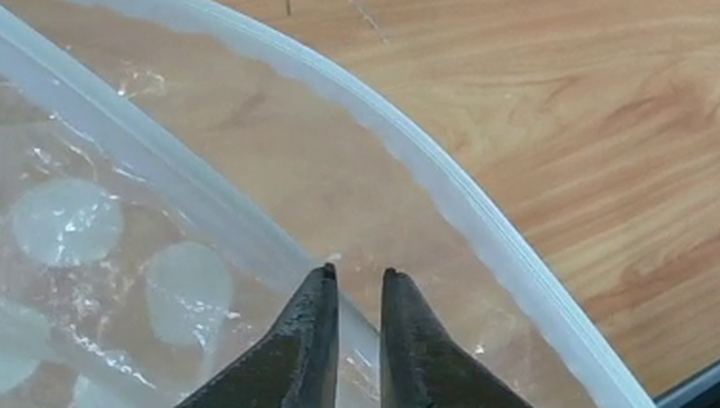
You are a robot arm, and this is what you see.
### How far off is the spot at x=237, y=397 from the spot at x=515, y=102 (m)? A rough figure will do. Answer in JSON.
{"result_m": 0.33}

### closer one? the spot at x=515, y=102 / the spot at x=237, y=397
Answer in JSON.
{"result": "spot at x=237, y=397"}

### Give an estimate of the distance between the spot at x=696, y=298 and the spot at x=138, y=237. Measure in m. A rough figure will do. Answer in JSON.
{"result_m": 0.35}

### What's the distance to the spot at x=538, y=10 from the camera position (m)? A rough figure will do. Answer in JSON.
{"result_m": 0.40}

